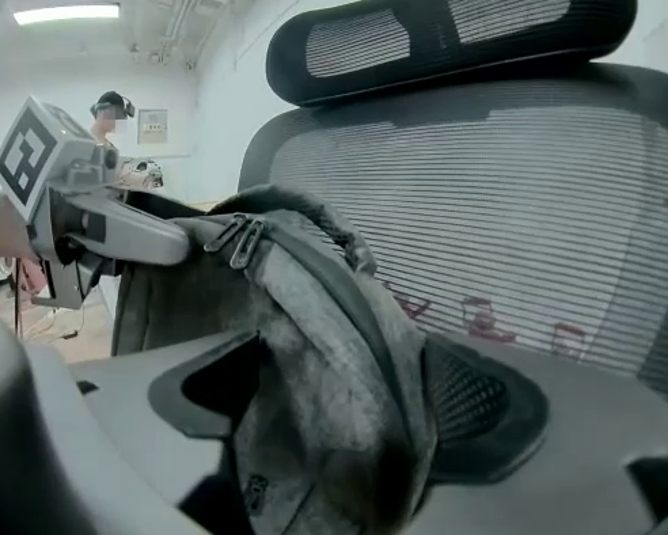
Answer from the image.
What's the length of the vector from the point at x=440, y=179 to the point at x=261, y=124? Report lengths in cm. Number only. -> 146.8
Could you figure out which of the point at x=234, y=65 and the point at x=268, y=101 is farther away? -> point at x=234, y=65
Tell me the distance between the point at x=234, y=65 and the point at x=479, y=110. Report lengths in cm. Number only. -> 225.2
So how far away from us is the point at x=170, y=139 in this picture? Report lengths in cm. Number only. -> 215.5
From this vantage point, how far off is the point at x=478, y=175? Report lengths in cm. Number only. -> 11.6
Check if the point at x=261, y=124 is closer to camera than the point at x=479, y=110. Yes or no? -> No
